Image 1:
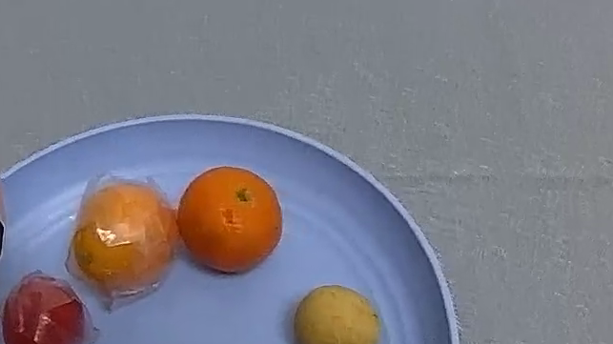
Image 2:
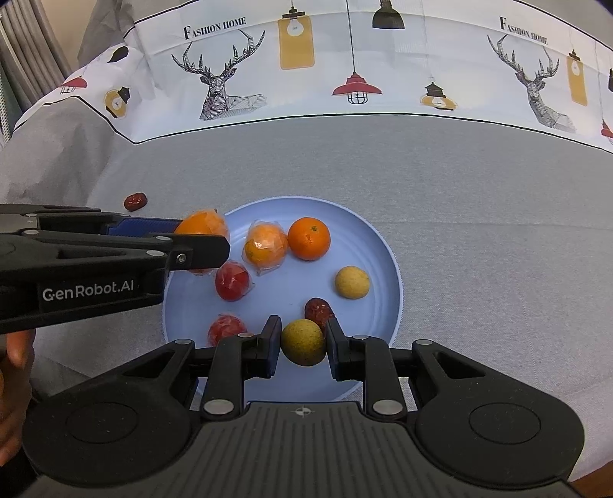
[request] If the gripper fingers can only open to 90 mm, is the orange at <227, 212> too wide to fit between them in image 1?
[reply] no
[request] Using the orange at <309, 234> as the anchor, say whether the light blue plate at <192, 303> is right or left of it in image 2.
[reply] left
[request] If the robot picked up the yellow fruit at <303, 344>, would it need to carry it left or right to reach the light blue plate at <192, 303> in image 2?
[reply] left
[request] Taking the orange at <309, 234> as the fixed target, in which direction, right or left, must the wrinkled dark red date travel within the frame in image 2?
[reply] right
